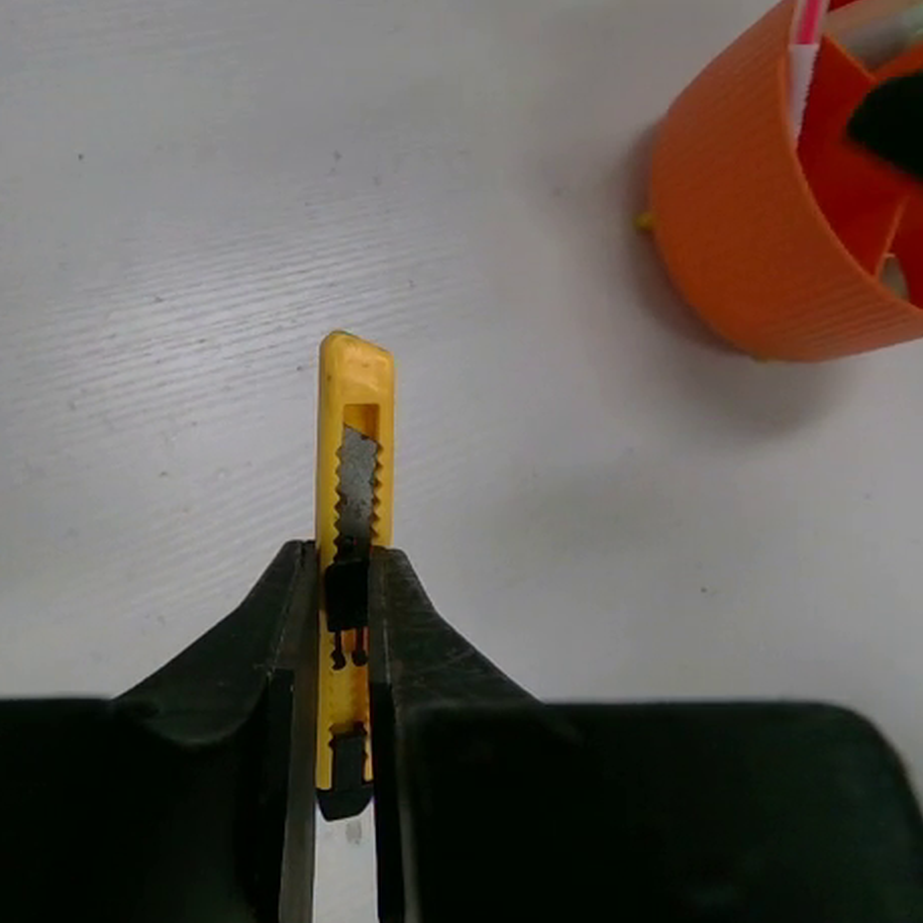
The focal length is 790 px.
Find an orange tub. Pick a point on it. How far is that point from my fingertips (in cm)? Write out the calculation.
Where the fingertips would meet: pixel (352, 562), depth ~ 14.9 cm
Orange tub: pixel (774, 241), depth ~ 29.3 cm
Ahead = object depth - fingertip depth = 29.3 - 14.9 = 14.4 cm
Right of the fingertips ~ 15.2 cm
Down from the fingertips ~ -10.4 cm
Total distance = sqrt(ahead**2 + right**2 + down**2) = sqrt(14.4**2 + 15.2**2 + (-10.4)**2) = 23.4 cm
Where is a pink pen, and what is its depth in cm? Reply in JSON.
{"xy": [802, 35], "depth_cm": 27.1}
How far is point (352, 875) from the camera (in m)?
0.286
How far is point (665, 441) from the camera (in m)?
0.356
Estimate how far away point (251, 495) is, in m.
0.289
